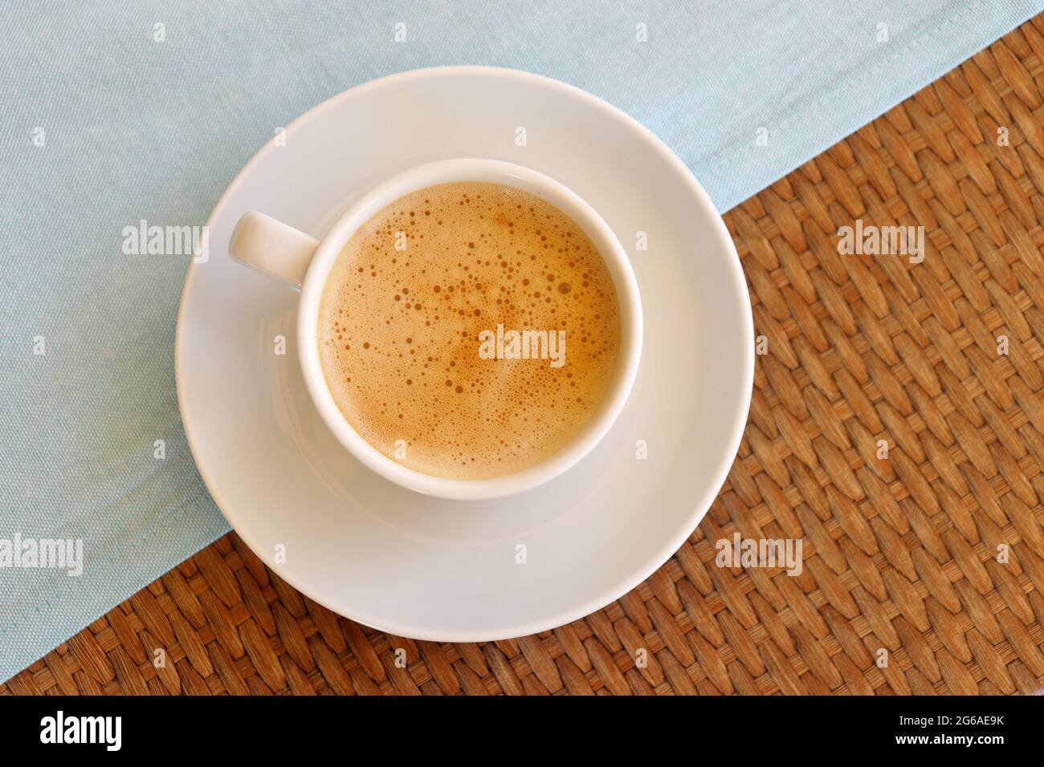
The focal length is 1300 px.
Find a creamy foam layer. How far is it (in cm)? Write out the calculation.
Position in the image: (448, 318)
Edge pixels: (329, 386), (609, 273)
Apparent size = sqrt((609 - 329)**2 + (386 - 273)**2) = 302 px
Actual size ~ 7.9 cm
Distance = focal length * actual size / apparent size = 1300 * 7.9 / 302 = 34.0 cm
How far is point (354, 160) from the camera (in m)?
0.353
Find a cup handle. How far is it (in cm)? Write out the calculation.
Position in the image: (272, 247)
Edge pixels: (234, 229), (307, 265)
Apparent size = sqrt((307 - 234)**2 + (265 - 229)**2) = 81 px
Actual size ~ 2.0 cm
Distance = focal length * actual size / apparent size = 1300 * 2.0 / 81 = 32.1 cm
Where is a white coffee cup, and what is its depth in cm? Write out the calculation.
Position in the image: (323, 253)
Edge pixels: (232, 237), (633, 381)
Apparent size = sqrt((633 - 232)**2 + (381 - 237)**2) = 426 px
Actual size ~ 10.7 cm
Distance = focal length * actual size / apparent size = 1300 * 10.7 / 426 = 32.7 cm
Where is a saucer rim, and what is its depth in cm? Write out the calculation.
Position in the image: (726, 453)
Edge pixels: (462, 65), (550, 628)
Apparent size = sqrt((550 - 462)**2 + (628 - 65)**2) = 570 px
Actual size ~ 15.1 cm
Distance = focal length * actual size / apparent size = 1300 * 15.1 / 570 = 34.4 cm
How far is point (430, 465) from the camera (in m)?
0.337
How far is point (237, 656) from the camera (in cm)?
37.8
